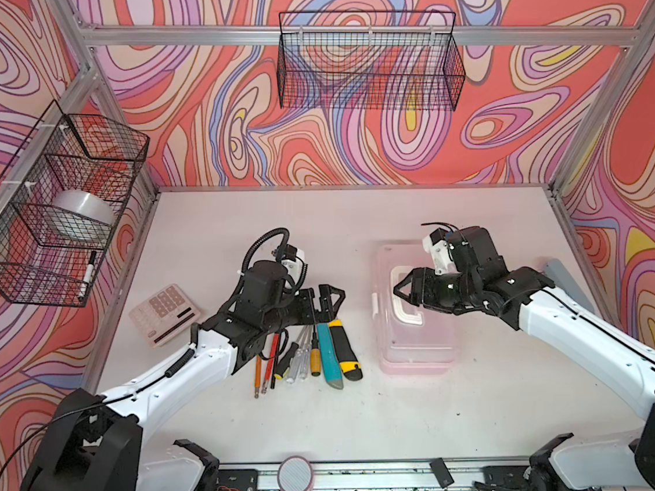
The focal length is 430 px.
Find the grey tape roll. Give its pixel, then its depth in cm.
(79, 203), 75.5 cm
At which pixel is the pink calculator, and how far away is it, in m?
(165, 313), 0.951 m
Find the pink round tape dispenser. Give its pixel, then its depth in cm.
(296, 478), 71.5 cm
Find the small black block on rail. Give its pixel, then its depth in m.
(444, 478), 0.764 m
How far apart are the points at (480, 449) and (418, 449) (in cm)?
11.6
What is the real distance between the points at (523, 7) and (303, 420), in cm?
97.2
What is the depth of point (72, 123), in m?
0.842
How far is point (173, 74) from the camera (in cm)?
101.2
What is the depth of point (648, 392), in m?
0.439
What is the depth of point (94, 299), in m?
0.991
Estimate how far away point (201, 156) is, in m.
1.192
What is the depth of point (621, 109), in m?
1.015
